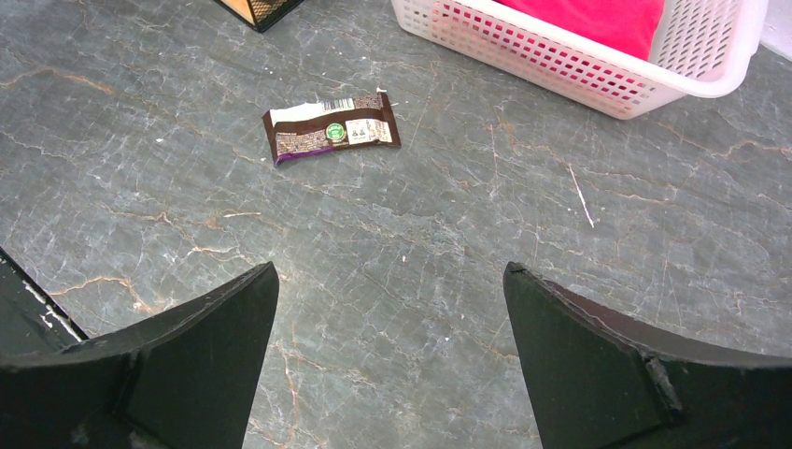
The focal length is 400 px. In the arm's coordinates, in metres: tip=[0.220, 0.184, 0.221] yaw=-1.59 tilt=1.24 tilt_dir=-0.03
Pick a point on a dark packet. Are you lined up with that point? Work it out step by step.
Dark packet: pixel (315, 128)
Spot straight below the gripper: (380, 330)
Error right in the picture ≈ -0.067 m
Error up in the picture ≈ 0.186 m
Picture right, in the arm's axes = (cos(yaw), sin(yaw)) = (cos(-1.59), sin(-1.59)) = (-0.019, -1.000)
Picture up, in the arm's axes = (-sin(yaw), cos(yaw)) = (1.000, -0.019)
Move = error right · picture right + error up · picture up = -0.067 · (-0.019, -1.000) + 0.186 · (1.000, -0.019) = (0.187, 0.063) m
Target = tip + move = (0.220, 0.184) + (0.187, 0.063) = (0.407, 0.247) m
Distance to move = √(0.187² + 0.063²) = 0.197 m
Lined up (within 0.02 m)? 0.197 ≥ 0.02, so no
